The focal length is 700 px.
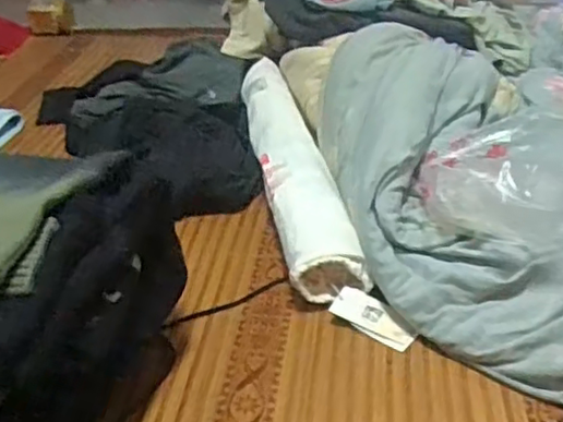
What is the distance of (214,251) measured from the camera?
101.0cm

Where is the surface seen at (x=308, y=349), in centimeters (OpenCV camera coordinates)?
(3.3, 16.8, 83.3)

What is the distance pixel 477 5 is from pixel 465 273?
0.746 meters

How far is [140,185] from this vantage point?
0.742 m

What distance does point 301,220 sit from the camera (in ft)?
3.129

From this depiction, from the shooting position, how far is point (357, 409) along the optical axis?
2.448 feet

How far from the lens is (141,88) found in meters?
1.383

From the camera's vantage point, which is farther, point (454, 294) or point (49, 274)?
point (454, 294)

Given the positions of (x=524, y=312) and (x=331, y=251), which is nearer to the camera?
(x=524, y=312)

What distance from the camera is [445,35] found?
4.268ft

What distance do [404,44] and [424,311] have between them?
21.21 inches

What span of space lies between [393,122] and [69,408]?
1.934ft

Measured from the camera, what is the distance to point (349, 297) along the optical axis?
882mm

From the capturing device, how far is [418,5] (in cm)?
129.3

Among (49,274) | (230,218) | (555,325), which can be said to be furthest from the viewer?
(230,218)

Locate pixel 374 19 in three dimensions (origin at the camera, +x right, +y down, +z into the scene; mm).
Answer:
(174, -350, 1294)

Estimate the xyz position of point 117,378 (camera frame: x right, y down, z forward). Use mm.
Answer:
(-171, 176, 733)

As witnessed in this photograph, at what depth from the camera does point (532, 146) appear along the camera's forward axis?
94.1 centimetres

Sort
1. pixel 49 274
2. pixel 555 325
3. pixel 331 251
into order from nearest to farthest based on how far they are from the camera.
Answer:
1. pixel 49 274
2. pixel 555 325
3. pixel 331 251

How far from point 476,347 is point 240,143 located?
0.556 metres

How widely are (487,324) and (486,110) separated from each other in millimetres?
523

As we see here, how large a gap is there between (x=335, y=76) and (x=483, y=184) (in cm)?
43.2

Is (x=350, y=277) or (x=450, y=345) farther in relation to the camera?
(x=350, y=277)
